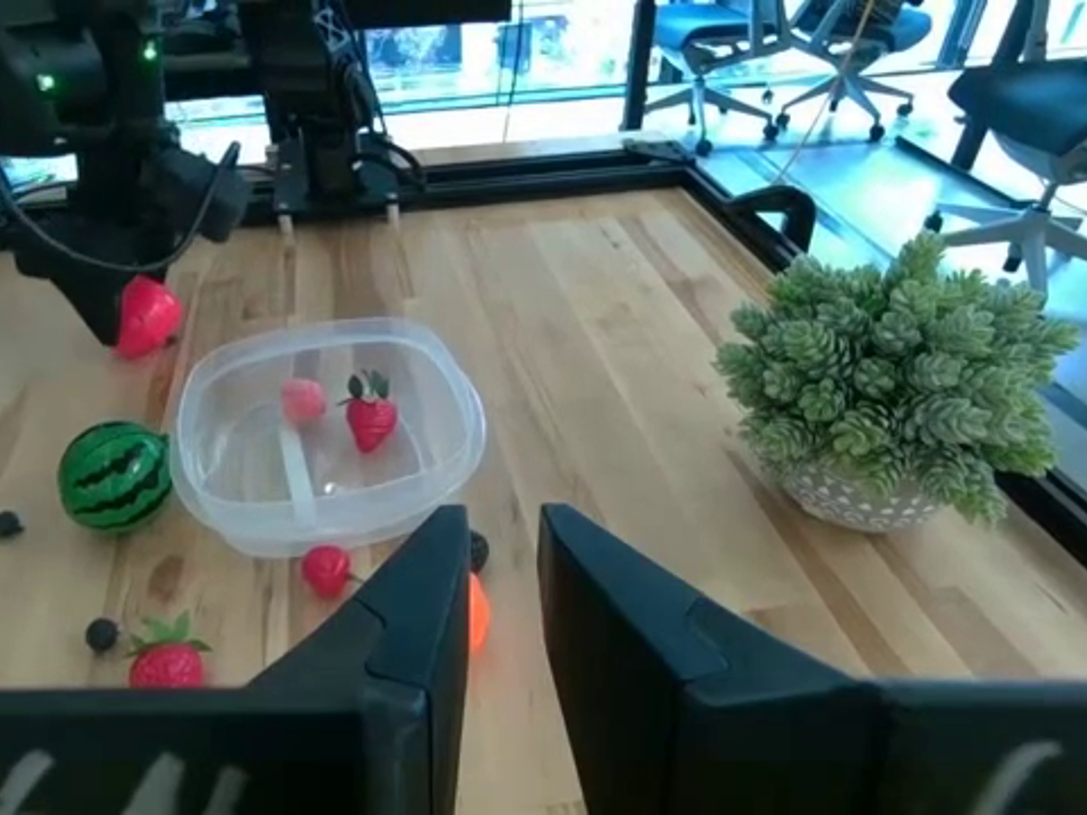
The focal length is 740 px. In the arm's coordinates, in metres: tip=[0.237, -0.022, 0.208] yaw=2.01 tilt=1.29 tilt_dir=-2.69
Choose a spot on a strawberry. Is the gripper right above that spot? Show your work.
Strawberry: at (372, 417)
Going straight down, the gripper lands: below the image
Gap right in the image ≈ -0.060 m
Gap up in the image ≈ 0.281 m
Image right, in the arm's axes = (cos(yaw), sin(yaw)) = (cos(2.01), sin(2.01)) = (-0.425, 0.905)
Image up, in the arm's axes = (-sin(yaw), cos(yaw)) = (-0.905, -0.425)
Move = gap right · image right + gap up · image up = -0.060 · (-0.425, 0.905) + 0.281 · (-0.905, -0.425) = (-0.229, -0.174) m
Target = tip + move = (0.237, -0.022) + (-0.229, -0.174) = (0.008, -0.196) m
Length of the move = √((-0.229)² + (-0.174)²) = 0.288 m
Lined up (within 0.02 m)? 0.288 ≥ 0.02, so no
